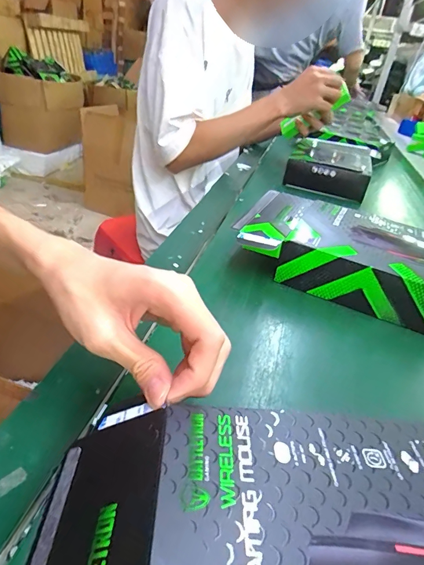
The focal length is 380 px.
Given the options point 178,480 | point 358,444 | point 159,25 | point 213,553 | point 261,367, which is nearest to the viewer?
point 213,553

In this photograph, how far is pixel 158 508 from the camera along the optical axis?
0.157m

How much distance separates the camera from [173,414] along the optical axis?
20.0 cm

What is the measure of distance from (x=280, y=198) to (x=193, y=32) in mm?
410

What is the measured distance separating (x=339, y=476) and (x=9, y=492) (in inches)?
6.95

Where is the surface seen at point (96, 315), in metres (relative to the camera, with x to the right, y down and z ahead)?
(-0.067, 0.019, 0.220)

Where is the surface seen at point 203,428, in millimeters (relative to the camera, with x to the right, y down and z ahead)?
(-5, 75, 194)

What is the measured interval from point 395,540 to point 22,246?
0.261 metres

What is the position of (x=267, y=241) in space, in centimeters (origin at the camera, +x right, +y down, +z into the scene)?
(6.0, -4.4, 40.8)

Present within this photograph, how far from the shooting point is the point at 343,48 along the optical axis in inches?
68.48

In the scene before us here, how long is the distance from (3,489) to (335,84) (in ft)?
2.679

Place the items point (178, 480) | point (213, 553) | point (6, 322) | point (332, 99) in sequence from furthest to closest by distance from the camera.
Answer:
point (6, 322) → point (332, 99) → point (178, 480) → point (213, 553)

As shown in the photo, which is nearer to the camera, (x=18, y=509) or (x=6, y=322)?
(x=18, y=509)

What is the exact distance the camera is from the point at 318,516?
0.162 m

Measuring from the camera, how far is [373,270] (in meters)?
0.377

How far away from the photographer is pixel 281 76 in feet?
5.783

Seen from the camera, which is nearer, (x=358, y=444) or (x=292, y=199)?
(x=358, y=444)

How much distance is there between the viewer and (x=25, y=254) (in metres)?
0.250

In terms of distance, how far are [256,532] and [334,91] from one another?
2.606 ft

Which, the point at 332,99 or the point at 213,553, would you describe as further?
the point at 332,99

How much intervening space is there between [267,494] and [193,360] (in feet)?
0.241

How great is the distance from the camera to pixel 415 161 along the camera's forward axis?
3.871ft

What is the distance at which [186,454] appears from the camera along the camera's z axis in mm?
181
